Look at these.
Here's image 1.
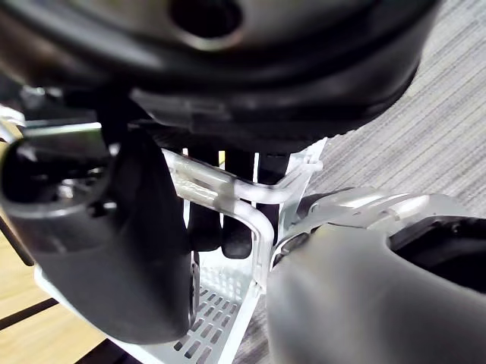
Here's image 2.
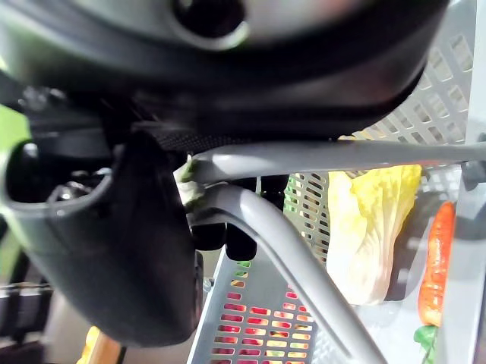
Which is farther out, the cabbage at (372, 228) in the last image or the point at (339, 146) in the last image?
The cabbage at (372, 228) in the last image.

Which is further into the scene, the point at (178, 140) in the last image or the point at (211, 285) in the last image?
The point at (211, 285) in the last image.

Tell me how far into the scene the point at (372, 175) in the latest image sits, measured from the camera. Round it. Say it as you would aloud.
Twenty-four centimetres.

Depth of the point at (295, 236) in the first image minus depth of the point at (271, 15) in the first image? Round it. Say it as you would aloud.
Twelve centimetres.

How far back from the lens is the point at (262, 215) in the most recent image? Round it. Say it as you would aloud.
Eight centimetres.

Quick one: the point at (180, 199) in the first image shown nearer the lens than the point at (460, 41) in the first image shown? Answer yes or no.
Yes.

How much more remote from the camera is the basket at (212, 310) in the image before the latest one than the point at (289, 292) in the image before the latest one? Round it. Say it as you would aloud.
Twenty centimetres.

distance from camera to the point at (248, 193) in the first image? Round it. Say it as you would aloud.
Nine centimetres.

